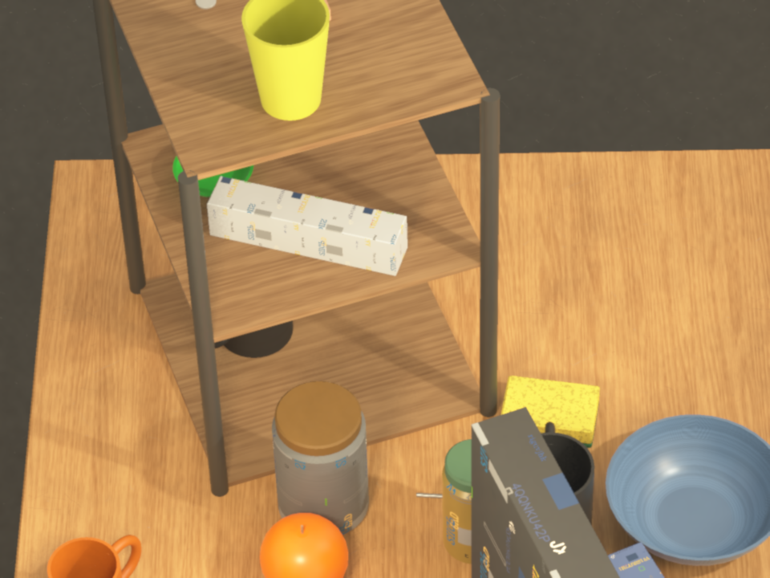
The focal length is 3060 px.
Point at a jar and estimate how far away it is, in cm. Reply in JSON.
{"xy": [321, 454], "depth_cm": 286.1}
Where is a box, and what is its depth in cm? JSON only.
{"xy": [307, 225], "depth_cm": 286.3}
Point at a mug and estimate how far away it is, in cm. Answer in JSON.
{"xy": [94, 559], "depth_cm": 288.7}
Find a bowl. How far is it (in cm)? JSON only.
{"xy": [692, 489], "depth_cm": 298.6}
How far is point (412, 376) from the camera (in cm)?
308.4
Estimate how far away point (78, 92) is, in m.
4.257
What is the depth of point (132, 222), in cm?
309.1
